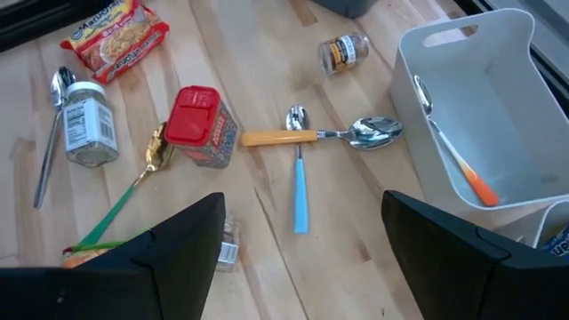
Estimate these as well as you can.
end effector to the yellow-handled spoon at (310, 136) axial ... 24.1 centimeters
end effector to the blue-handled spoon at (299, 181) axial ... 20.7 centimeters
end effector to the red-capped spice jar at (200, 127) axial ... 18.7 centimeters
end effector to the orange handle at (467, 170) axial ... 19.9 centimeters
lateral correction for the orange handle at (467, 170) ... Right
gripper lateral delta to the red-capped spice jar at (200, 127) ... Left by 9.4 centimeters
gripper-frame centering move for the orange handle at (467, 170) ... Right by 19.2 centimeters, then down by 6.8 centimeters
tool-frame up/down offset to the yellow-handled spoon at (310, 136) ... Down by 4.2 centimeters
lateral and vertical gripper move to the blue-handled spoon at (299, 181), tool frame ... Right by 0.7 centimeters, then down by 8.6 centimeters
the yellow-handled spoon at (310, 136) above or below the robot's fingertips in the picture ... Above
